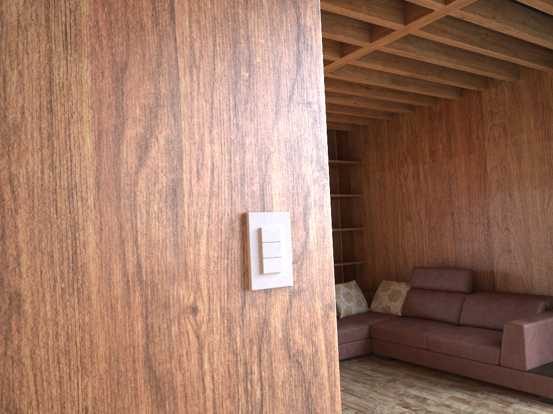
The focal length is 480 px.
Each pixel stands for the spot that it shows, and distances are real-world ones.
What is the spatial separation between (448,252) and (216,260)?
4122 millimetres

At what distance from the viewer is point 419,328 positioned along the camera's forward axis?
154 inches

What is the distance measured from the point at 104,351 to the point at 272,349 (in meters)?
0.27

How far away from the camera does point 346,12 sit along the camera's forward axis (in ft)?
8.35

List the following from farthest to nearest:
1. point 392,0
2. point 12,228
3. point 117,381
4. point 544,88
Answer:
point 544,88
point 392,0
point 117,381
point 12,228

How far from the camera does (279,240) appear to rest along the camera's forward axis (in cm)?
79

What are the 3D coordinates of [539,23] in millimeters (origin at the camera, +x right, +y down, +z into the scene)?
(1621, -1184, 3046)

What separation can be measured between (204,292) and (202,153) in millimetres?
213

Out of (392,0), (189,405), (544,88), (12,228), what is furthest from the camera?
(544,88)

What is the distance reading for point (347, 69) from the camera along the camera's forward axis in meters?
3.62

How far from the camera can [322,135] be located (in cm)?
87

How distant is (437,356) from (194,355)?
3.35m

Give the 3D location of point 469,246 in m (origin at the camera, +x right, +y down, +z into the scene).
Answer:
(1.67, 0.33, 4.32)

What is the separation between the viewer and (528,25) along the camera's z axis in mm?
2977

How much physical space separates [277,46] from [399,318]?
12.7 ft

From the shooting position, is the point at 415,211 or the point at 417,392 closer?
the point at 417,392

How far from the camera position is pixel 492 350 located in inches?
128

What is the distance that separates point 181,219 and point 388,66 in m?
3.09

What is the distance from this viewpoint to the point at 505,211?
4026 mm

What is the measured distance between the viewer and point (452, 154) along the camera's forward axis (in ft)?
14.6

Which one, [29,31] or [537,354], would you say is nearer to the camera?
[29,31]

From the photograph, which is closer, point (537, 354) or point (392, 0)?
point (392, 0)

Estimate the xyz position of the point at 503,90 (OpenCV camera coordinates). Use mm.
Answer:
(1843, -1006, 4024)
